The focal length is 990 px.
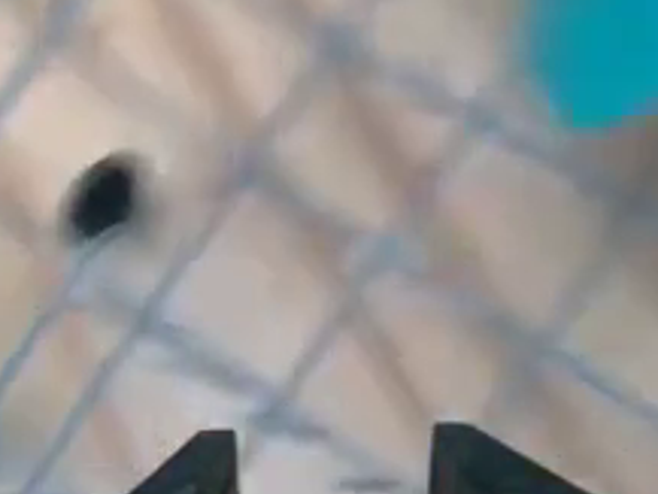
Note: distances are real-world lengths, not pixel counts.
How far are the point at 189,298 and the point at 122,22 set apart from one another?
141 mm

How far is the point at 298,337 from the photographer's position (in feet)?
1.35

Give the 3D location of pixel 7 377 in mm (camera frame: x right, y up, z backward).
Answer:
(-145, -58, -431)

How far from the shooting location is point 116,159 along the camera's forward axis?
1.478 ft

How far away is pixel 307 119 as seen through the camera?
1.440 feet

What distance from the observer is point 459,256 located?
41.0 centimetres

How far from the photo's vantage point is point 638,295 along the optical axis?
0.39 m

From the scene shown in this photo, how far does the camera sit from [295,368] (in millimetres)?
409

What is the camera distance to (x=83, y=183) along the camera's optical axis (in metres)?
0.42

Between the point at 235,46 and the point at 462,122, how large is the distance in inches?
4.32

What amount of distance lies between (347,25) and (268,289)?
123 millimetres

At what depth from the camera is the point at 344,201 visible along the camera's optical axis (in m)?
0.43

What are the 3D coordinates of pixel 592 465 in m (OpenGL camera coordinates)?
(0.097, -0.082, -0.375)

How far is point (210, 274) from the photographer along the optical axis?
427mm

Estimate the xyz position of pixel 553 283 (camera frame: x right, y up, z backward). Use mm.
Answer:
(86, -15, -399)

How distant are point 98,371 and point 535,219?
0.19 meters

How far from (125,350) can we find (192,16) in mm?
158

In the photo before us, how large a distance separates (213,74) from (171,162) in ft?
0.15
